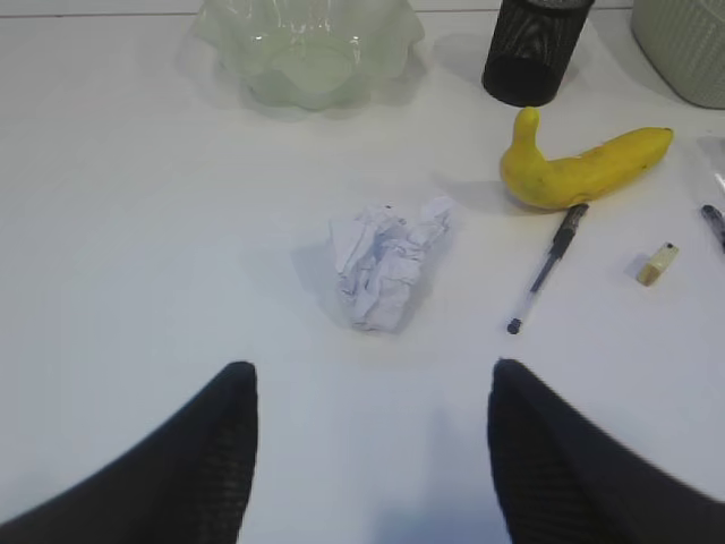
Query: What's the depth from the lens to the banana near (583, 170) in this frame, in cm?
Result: That's 46.4 cm.
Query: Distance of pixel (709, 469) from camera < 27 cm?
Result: no
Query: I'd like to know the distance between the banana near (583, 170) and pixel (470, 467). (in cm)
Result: Roughly 26.2 cm in a straight line.
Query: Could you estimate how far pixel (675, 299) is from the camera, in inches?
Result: Roughly 16.9 in from the viewpoint.
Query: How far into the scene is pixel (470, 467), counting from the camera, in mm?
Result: Close to 340 mm.
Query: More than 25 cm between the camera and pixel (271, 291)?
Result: yes
